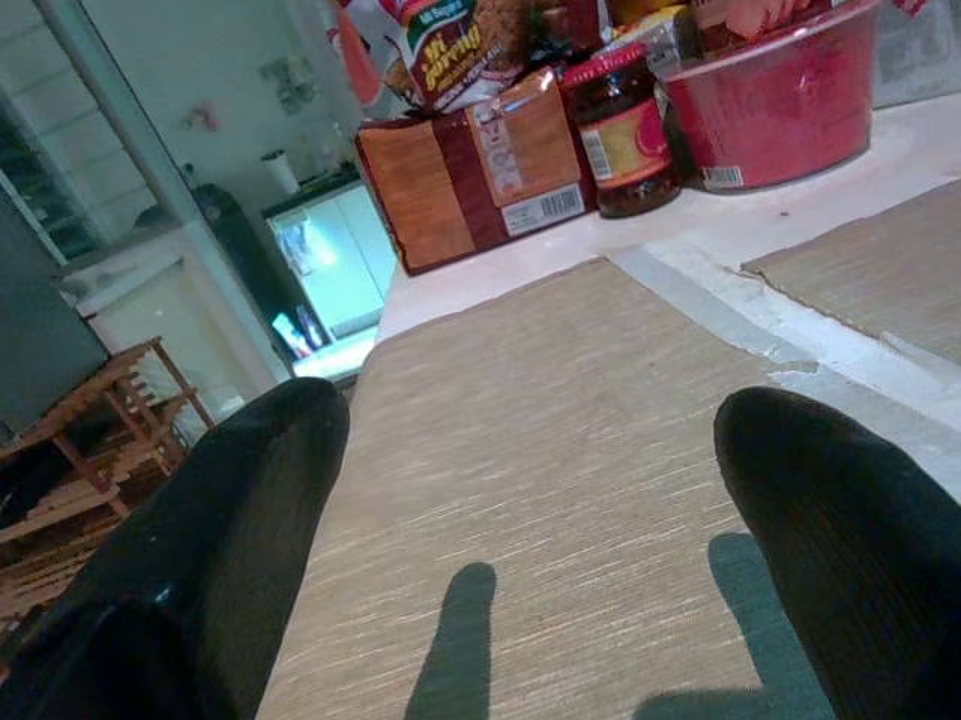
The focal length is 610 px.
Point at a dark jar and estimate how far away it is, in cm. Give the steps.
Location: (608, 90)
Edge pixels: (599, 54), (647, 210)
Size in pixels = √((647 - 599)² + (210 - 54)²) = 163 px
Actual size ≈ 11.0 cm
Distance from the camera = focal length × actual size / size in pixels = 610 × 11.0 / 163 = 41.2 cm
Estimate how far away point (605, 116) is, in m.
0.412
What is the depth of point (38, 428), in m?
1.160
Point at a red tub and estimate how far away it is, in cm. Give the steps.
Location: (775, 111)
Edge pixels: (768, 37), (817, 170)
Size in pixels = √((817 - 768)² + (170 - 37)²) = 142 px
Actual size ≈ 8.4 cm
Distance from the camera = focal length × actual size / size in pixels = 610 × 8.4 / 142 = 36.1 cm
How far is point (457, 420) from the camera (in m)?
0.268
